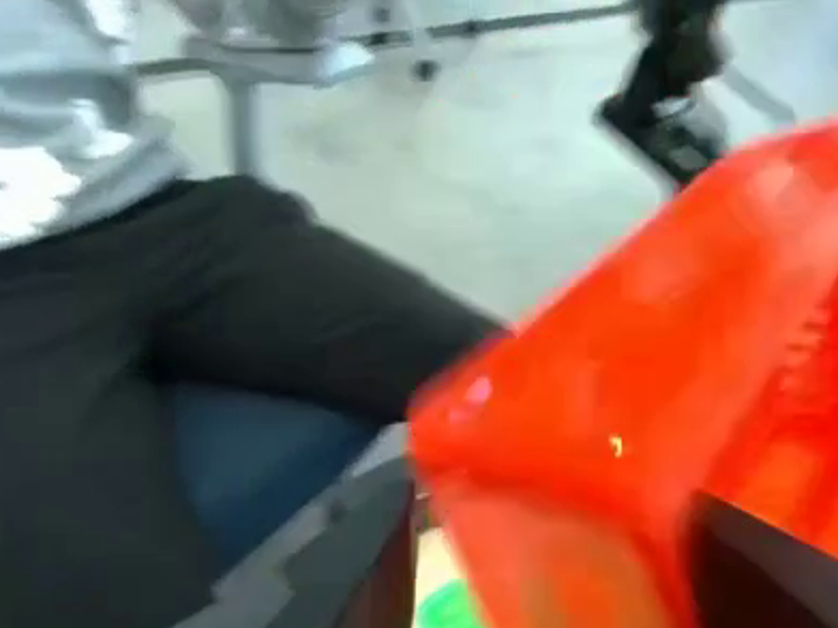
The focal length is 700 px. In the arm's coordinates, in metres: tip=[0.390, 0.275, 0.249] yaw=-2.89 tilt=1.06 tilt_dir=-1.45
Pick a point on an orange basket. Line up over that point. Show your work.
Orange basket: at (710, 371)
Going straight down, the gripper lands at: (550, 504)
Offset right in the image ≈ 0.018 m
Offset up in the image ≈ 0.011 m
Image right, in the arm's axes = (cos(yaw), sin(yaw)) = (cos(-2.89), sin(-2.89)) = (-0.969, -0.249)
Image up, in the arm's axes = (-sin(yaw), cos(yaw)) = (0.249, -0.969)
Move = offset right × image right + offset up × image up = 0.018 × (-0.969, -0.249) + 0.011 × (0.249, -0.969) = (-0.015, -0.015) m
Goal = tip + move = (0.390, 0.275) + (-0.015, -0.015) = (0.375, 0.260) m
Length of the move = √((-0.015)² + (-0.015)²) = 0.021 m
Lined up before the move (within 0.02 m)? 0.021 ≥ 0.02, so no
